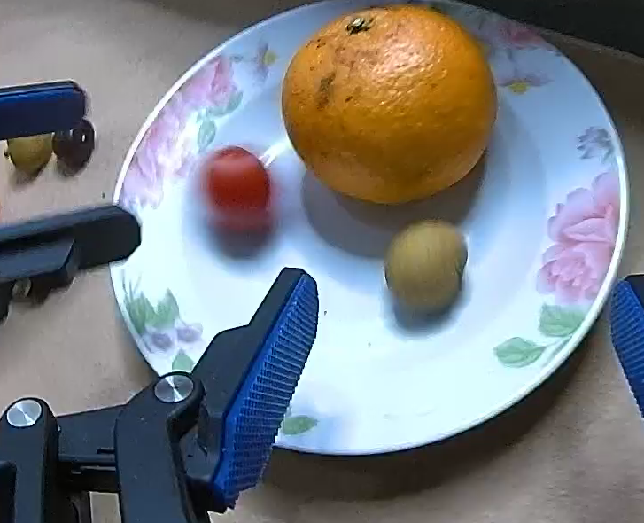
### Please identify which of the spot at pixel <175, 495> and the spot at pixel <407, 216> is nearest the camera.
spot at pixel <175, 495>

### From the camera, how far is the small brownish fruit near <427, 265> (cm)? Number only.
16.0

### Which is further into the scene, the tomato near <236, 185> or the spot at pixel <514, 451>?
tomato near <236, 185>

